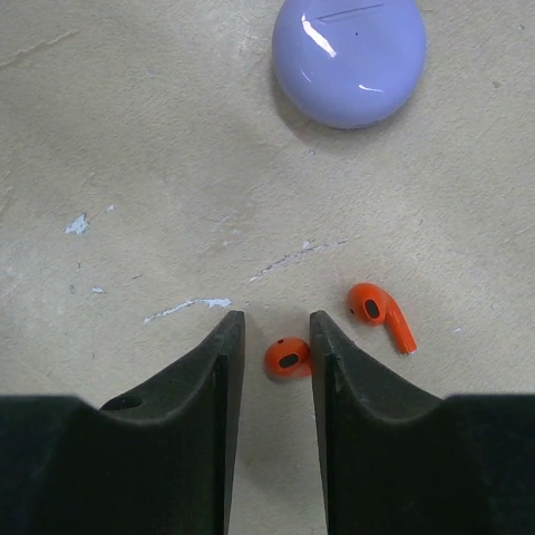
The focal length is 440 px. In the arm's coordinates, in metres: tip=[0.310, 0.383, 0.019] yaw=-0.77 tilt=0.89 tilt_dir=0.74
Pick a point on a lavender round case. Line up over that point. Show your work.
Lavender round case: pixel (348, 56)
Going straight down, the gripper lands at: (276, 318)
Error right in the image ~ 0.020 m
Error up in the image ~ 0.081 m
Image right, in the arm's axes = (cos(yaw), sin(yaw)) = (cos(-0.77), sin(-0.77)) = (0.718, -0.696)
Image up, in the arm's axes = (-sin(yaw), cos(yaw)) = (0.696, 0.718)
Move = error right * image right + error up * image up = 0.020 * (0.718, -0.696) + 0.081 * (0.696, 0.718) = (0.071, 0.044) m
New position = tip + move = (0.310, 0.383) + (0.071, 0.044) = (0.381, 0.427) m
Distance to move = sqrt(0.071**2 + 0.044**2) = 0.084 m
Lined up before the move (within 0.02 m)? 0.084 >= 0.02, so no
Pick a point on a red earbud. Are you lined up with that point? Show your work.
Red earbud: pixel (373, 305)
Going straight down, the gripper lands at: (276, 318)
Error right in the image ~ 0.032 m
Error up in the image ~ 0.004 m
Image right, in the arm's axes = (cos(yaw), sin(yaw)) = (cos(-0.77), sin(-0.77)) = (0.718, -0.696)
Image up, in the arm's axes = (-sin(yaw), cos(yaw)) = (0.696, 0.718)
Move = error right * image right + error up * image up = 0.032 * (0.718, -0.696) + 0.004 * (0.696, 0.718) = (0.026, -0.019) m
New position = tip + move = (0.310, 0.383) + (0.026, -0.019) = (0.336, 0.364) m
Distance to move = sqrt(0.026**2 + (-0.019)**2) = 0.032 m
Lined up (within 0.02 m)? 0.032 >= 0.02, so no
